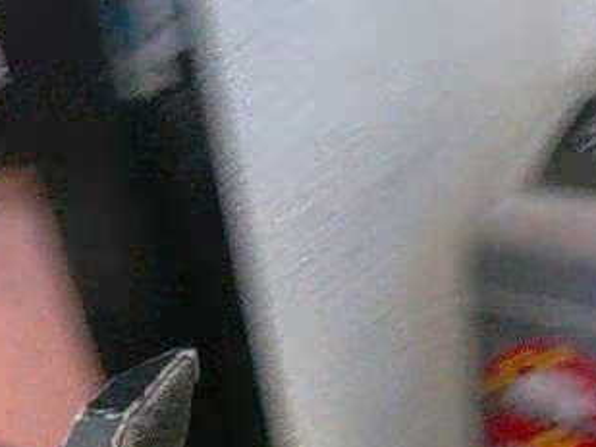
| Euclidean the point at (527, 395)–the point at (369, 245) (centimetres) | 13.2 |
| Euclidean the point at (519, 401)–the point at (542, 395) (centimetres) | 1.9 |
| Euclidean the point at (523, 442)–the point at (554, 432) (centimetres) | 2.7 |
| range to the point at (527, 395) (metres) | 0.464 |
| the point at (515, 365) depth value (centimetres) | 46.4 |
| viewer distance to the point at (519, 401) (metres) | 0.470 |
